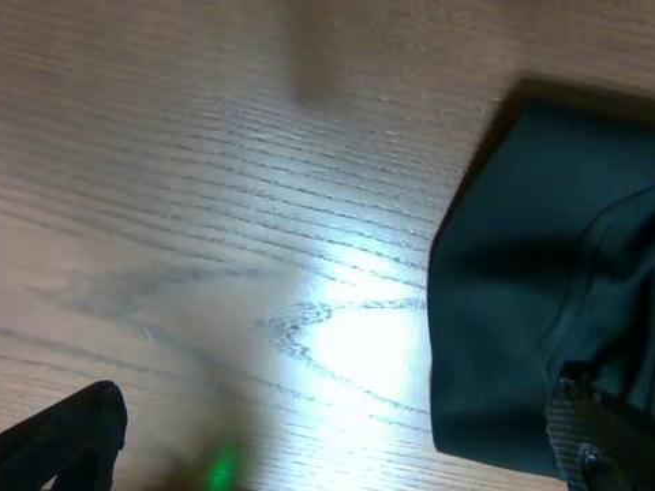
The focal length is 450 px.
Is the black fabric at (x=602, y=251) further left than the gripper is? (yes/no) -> no
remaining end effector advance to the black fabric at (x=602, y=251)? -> roughly 4.3 in
